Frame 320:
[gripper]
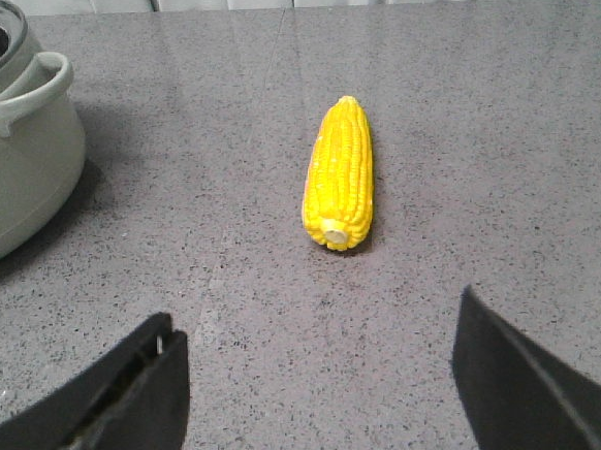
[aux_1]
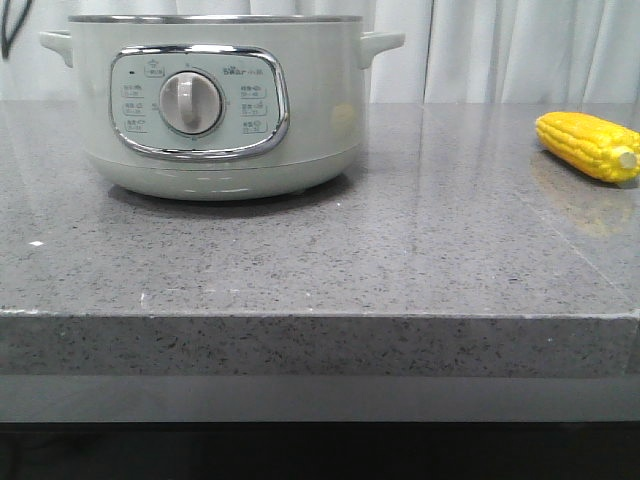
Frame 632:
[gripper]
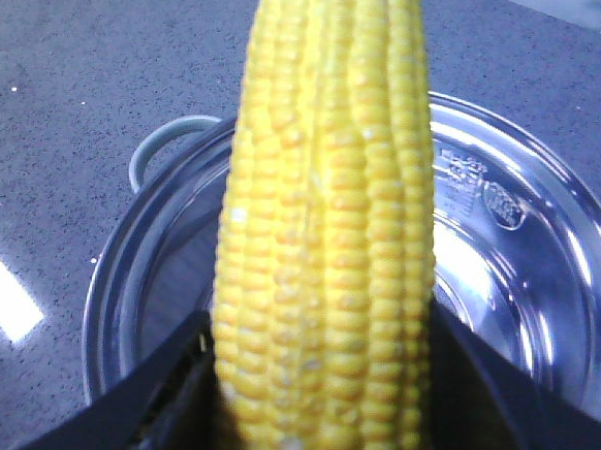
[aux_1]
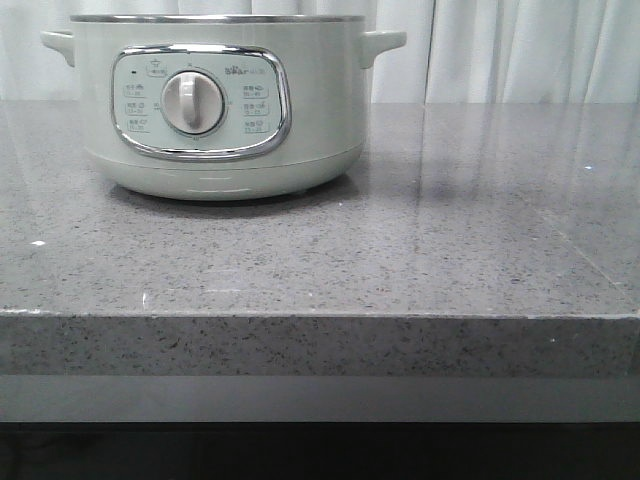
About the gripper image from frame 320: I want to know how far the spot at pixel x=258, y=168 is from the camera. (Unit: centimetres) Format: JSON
{"estimate_cm": 45.4}
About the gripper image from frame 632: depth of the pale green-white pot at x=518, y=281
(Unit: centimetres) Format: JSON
{"estimate_cm": 26.1}
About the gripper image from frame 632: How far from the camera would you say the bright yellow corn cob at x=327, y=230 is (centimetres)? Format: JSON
{"estimate_cm": 9.3}
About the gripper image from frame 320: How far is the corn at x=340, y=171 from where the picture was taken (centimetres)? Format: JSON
{"estimate_cm": 37.1}
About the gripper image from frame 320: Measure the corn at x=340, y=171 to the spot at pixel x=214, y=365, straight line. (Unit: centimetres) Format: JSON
{"estimate_cm": 15.9}
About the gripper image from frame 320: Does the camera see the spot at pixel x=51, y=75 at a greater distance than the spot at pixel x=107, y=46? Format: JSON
{"estimate": false}
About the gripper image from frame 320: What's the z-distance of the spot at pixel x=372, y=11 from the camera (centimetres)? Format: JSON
{"estimate_cm": 66.8}
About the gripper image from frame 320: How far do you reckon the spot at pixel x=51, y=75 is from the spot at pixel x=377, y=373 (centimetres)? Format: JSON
{"estimate_cm": 31.2}
